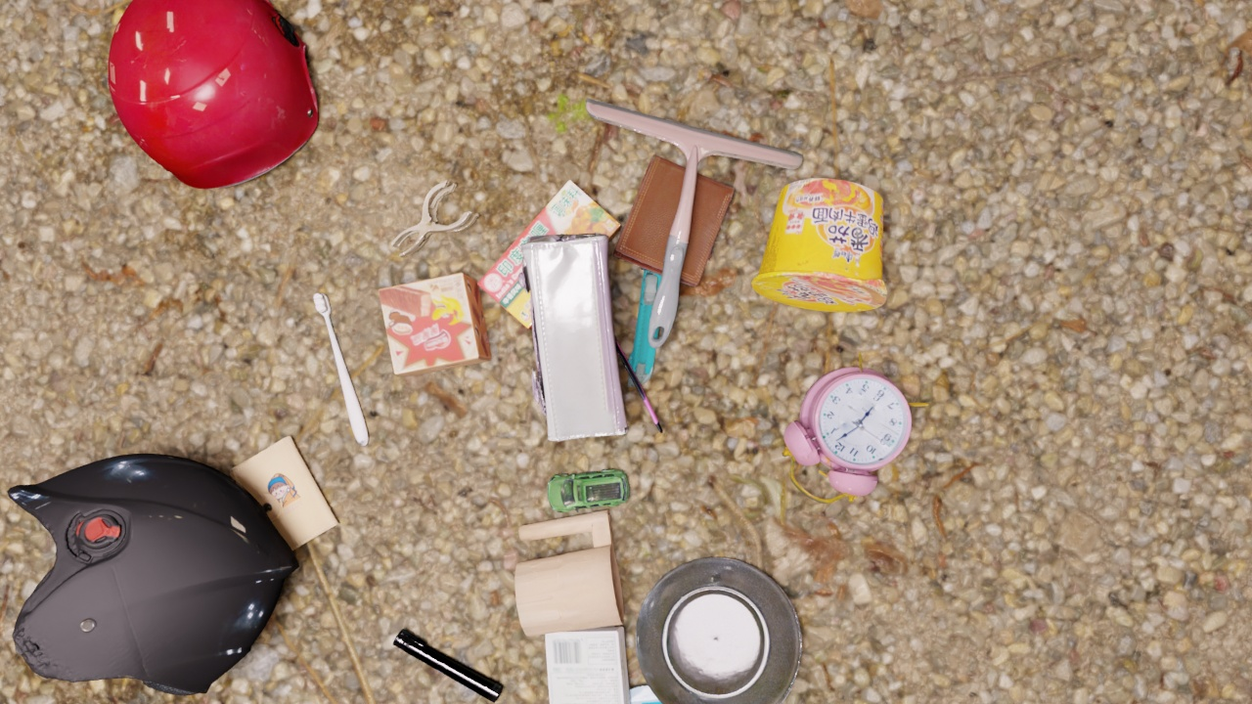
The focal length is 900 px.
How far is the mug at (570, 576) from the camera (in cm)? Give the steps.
Endpoints: (570, 516), (569, 631)
Actual size ≈ 12.4 cm
Size in pixels = √((570 − 569)² + (631 − 516)²) = 115 px
Depth = focal length × actual size ÷ size in pixels = 900 × 12.4 ÷ 115 = 97.0 cm
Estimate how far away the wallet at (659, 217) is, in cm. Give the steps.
Endpoints: (683, 166), (642, 268)
Actual size ≈ 12.0 cm
Size in pixels = √((683 − 642)² + (268 − 166)²) = 110 px
Depth = focal length × actual size ÷ size in pixels = 900 × 12.0 ÷ 110 = 98.2 cm
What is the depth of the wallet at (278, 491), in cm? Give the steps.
Endpoints: (259, 452), (310, 540)
Actual size ≈ 11.5 cm
Size in pixels = √((310 − 259)² + (540 − 452)²) = 102 px
Depth = focal length × actual size ÷ size in pixels = 900 × 11.5 ÷ 102 = 101.5 cm
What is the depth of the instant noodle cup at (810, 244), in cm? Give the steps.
Endpoints: (751, 285), (886, 285)
Actual size ≈ 14.1 cm
Size in pixels = 886 − 751 = 135 px
Depth = focal length × actual size ÷ size in pixels = 900 × 14.1 ÷ 135 = 94.0 cm
